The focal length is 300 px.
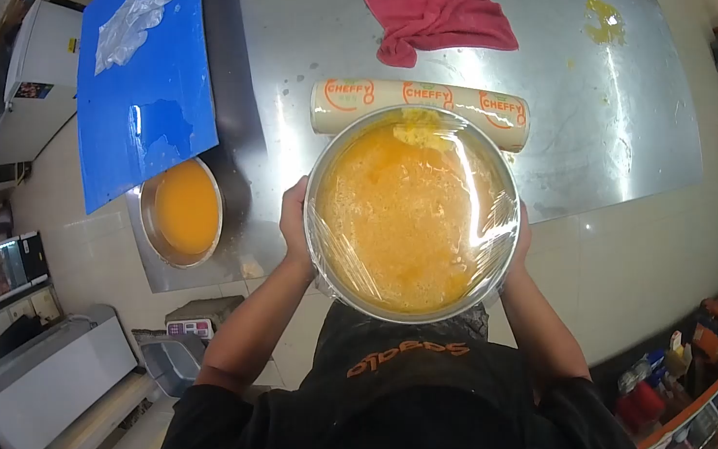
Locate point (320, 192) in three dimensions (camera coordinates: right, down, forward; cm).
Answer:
(-4.3, -3.6, 33.4)

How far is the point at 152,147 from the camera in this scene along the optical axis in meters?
0.424

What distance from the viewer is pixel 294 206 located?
0.305 meters

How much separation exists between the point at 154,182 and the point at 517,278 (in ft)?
2.111

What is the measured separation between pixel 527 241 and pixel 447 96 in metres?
0.219

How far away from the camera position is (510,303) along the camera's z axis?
0.332 meters

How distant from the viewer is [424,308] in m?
0.327

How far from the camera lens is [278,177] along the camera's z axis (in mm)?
506

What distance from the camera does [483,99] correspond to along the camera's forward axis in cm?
36.8

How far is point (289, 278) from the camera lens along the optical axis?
33.7cm

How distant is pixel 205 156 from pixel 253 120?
5.07 inches

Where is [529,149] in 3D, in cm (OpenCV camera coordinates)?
(29.6, -13.3, 45.0)

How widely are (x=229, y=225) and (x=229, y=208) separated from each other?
0.108 feet

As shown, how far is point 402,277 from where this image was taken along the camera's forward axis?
334mm

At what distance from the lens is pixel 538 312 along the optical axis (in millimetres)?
304

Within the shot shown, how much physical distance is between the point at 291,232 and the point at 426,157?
0.170 meters

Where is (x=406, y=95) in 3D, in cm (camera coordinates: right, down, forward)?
(6.4, -17.6, 37.8)

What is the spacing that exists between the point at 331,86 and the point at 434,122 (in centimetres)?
17.5
